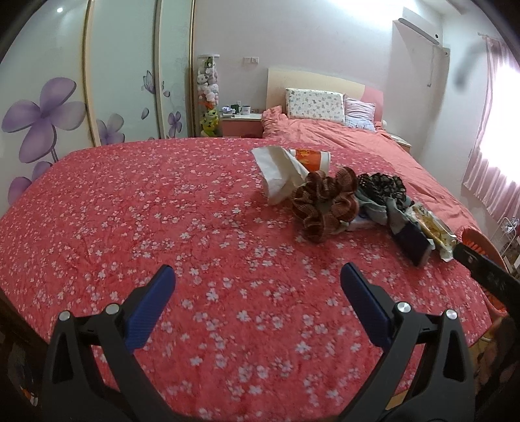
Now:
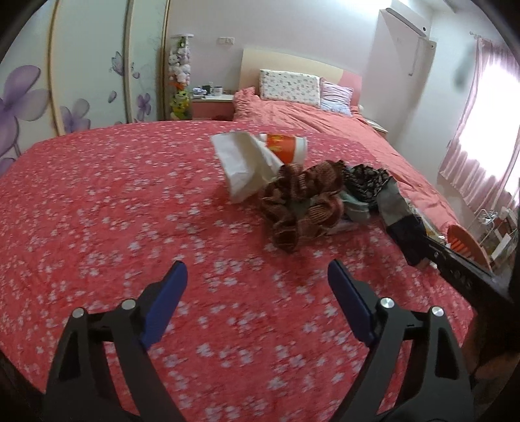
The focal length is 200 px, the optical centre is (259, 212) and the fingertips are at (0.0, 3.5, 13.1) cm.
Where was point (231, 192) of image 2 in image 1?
[268, 196]
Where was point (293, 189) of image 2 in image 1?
[318, 190]
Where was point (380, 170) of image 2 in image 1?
[395, 177]
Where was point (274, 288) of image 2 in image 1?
[303, 269]
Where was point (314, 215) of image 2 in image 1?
[335, 210]
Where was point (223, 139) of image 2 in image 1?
[260, 152]
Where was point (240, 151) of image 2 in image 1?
[275, 162]
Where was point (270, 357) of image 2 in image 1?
[298, 324]
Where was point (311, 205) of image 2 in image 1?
[333, 203]
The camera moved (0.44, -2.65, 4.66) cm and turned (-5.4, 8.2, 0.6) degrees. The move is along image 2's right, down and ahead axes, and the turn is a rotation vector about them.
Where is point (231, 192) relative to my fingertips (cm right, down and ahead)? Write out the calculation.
Match in image 1: (268, 196)
Lens distortion: too large to triangulate
Estimated depth ≈ 20.9 cm
Right of the camera = (x - centre x) × depth / focal length = (231 - 259) × 20.9 / 200 = -2.9 cm
Down from the camera = (y - centre y) × depth / focal length = (192 - 212) × 20.9 / 200 = -2.1 cm
Offset = (right, down, depth) - fingertips = (-2.9, -2.1, 20.9) - (0.0, 3.5, 13.1) = (-2.9, -5.6, 7.8) cm
Would the fingertips close on that exact spot? no
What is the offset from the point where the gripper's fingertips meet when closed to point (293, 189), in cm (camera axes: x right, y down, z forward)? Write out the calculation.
Match in image 1: (318, 190)
Lens distortion: small
Corrected for the turn = (318, 190) rotated by (5.4, -8.2, -0.6) degrees = (288, 171)
Shift in y = 171 - 189 = -18 px
Pixels from centre = 171 - 212 = -41 px
Depth = (focal length × move down - pixels from centre × move ahead) / shift = (200 × (-2.65) - (-41) × 4.66) / (-18) = (-530 - (-191.06)) / (-18) = -338.94 / (-18) = 18.8 cm
Right of the camera ≈ 3.3 cm
Down from the camera ≈ -2.3 cm
Offset = (right, down, depth) - fingertips = (3.3, -2.3, 18.8) - (0.0, 3.5, 13.1) = (3.3, -5.8, 5.7) cm
Would the fingertips close on that exact spot? no
